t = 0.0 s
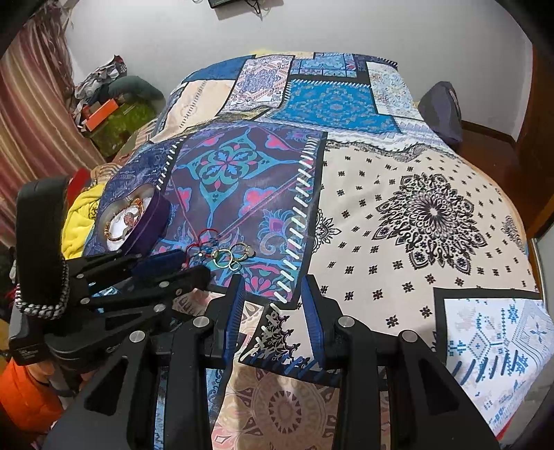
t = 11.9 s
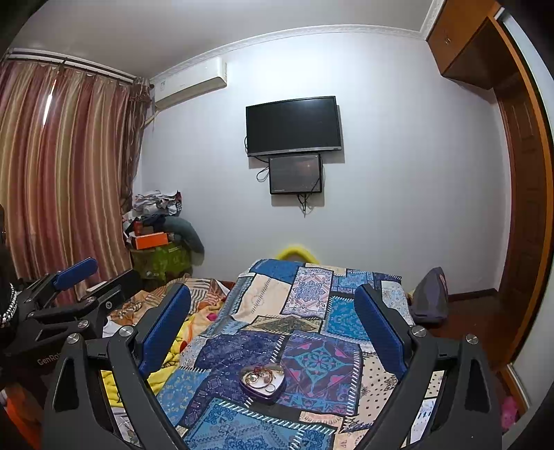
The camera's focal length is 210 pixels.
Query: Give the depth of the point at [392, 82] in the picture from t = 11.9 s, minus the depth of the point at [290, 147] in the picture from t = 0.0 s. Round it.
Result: 99 centimetres.
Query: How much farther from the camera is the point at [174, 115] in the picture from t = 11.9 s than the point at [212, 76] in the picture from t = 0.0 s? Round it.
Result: 131 centimetres.
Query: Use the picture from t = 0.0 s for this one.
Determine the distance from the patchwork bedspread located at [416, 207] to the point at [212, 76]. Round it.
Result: ~71 centimetres.
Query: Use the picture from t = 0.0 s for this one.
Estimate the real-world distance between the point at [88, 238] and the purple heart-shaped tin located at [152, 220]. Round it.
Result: ~19 centimetres.
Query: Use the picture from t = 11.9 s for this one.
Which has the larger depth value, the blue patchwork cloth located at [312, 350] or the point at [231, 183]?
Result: The point at [231, 183].
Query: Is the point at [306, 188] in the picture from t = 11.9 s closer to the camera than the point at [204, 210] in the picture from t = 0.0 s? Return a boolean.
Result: False
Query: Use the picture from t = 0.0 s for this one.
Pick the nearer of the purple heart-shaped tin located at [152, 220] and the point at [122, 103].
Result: The purple heart-shaped tin located at [152, 220].
